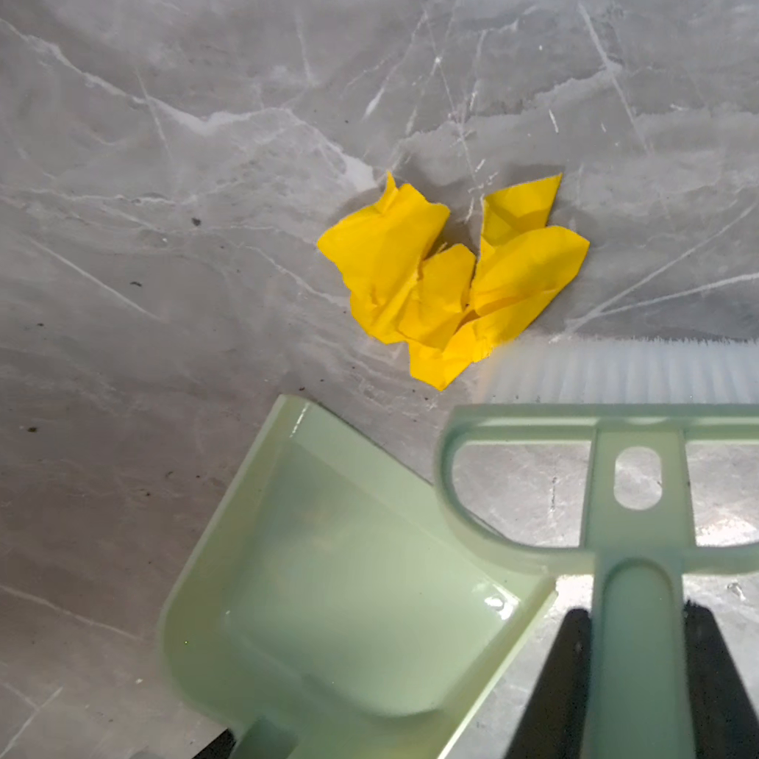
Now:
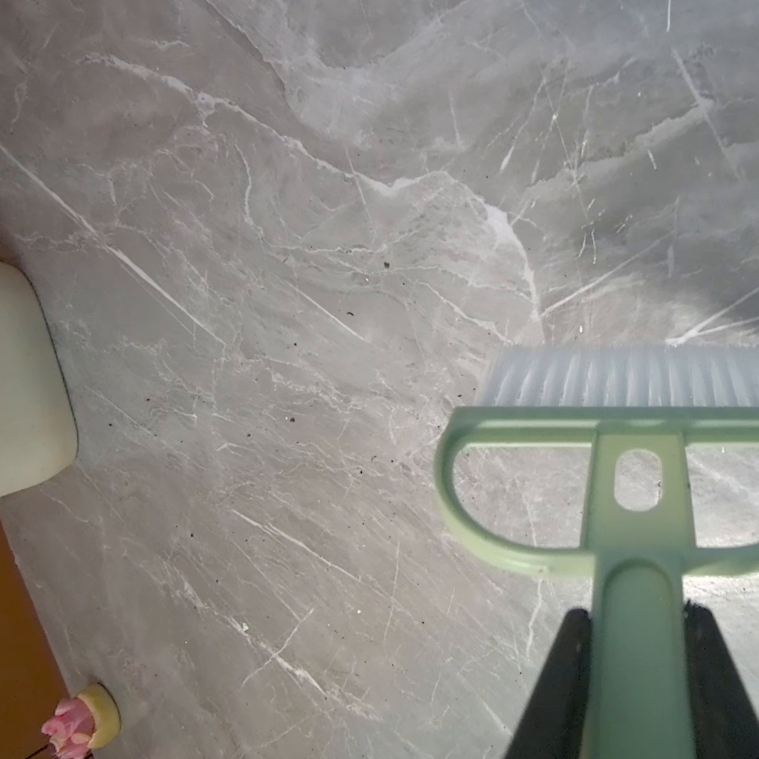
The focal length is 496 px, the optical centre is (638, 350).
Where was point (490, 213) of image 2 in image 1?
[349, 166]
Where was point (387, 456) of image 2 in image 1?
[191, 470]
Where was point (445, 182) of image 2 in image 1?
[287, 123]
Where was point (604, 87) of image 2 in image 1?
[500, 35]
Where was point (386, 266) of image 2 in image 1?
[195, 224]
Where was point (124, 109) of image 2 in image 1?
out of view
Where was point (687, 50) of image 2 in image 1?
[595, 7]
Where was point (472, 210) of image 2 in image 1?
[325, 161]
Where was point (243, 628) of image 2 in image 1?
out of view
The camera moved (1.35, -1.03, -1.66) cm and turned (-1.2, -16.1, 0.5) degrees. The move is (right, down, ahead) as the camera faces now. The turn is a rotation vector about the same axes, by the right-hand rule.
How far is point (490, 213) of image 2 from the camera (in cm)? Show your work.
Match in image 1: (349, 166)
Lens distortion: small, but non-square pixels can throw off triangulation
Depth ≈ 22.4 cm
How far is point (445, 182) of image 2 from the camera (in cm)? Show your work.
Match in image 1: (287, 123)
Lens distortion: small, but non-square pixels can throw off triangulation
Depth ≈ 23.1 cm
